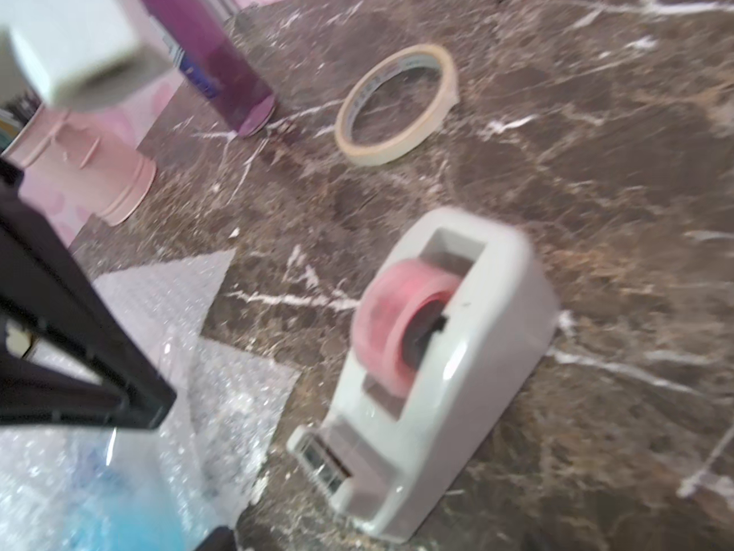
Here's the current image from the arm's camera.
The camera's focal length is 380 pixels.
> Image-frame direction for moving the bubble wrap at pixel 83,509 into line with the gripper: left or right?
right
> What horizontal direction in the frame should the white tape dispenser be shifted so that it lines up with the gripper?
left
> Does moving the white tape dispenser to where the pale masking tape roll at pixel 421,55 is mean moving it farther from the camera or closer to the camera?
farther
> In this wrist-camera image, is the bubble wrap at pixel 83,509 closer to the camera than the pale masking tape roll or farther from it?
closer
> Compared with the bubble wrap at pixel 83,509, is the pale masking tape roll further right or left in the photo?
right
> Vertical direction only, in the image: which way is the bubble wrap at pixel 83,509 from the pale masking tape roll, up or down?
down
